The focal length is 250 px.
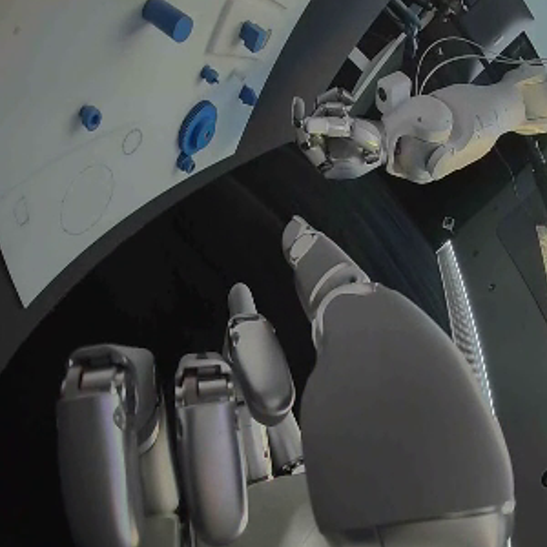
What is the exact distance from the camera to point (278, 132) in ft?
2.014

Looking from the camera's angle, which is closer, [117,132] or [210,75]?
[117,132]

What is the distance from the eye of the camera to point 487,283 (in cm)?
154.4

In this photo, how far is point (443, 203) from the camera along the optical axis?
7.933 ft

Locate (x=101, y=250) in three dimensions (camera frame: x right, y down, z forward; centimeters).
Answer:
(-21.4, -3.0, 27.1)

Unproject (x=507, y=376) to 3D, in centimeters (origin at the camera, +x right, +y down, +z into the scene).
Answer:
(140.1, 44.1, 97.6)

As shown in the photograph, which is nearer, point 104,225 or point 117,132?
point 117,132

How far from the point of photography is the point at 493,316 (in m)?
1.319

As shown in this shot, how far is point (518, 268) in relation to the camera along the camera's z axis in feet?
4.284

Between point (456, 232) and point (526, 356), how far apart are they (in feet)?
5.916

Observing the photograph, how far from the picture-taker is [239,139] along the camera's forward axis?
0.442 meters

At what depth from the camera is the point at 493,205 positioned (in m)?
2.033

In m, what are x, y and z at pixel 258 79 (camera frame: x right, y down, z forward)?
(-0.031, -0.240, 0.346)

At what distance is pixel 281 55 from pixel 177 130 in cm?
21.1

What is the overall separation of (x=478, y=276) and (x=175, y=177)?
235.7 centimetres

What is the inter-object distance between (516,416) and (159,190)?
5.509 feet

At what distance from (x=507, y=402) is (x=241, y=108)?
5.426ft

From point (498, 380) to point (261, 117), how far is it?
166.6 centimetres

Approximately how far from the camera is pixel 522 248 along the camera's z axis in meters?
1.362

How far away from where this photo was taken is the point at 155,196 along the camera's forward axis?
0.315 m
